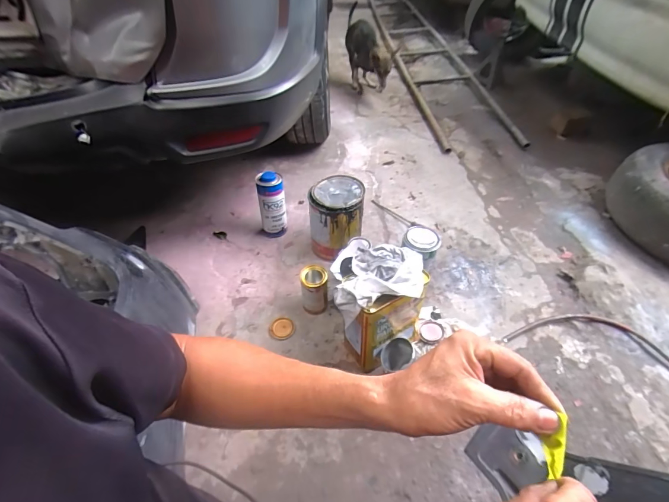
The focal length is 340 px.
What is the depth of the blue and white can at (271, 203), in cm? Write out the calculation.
Endpoints: (267, 170), (277, 235)
True size ≈ 21.7 cm
Apparent size = √((277 − 267)² + (235 − 170)²) = 66 px
Depth = focal length × true size ÷ apparent size = 340 × 21.7 ÷ 66 = 111.8 cm
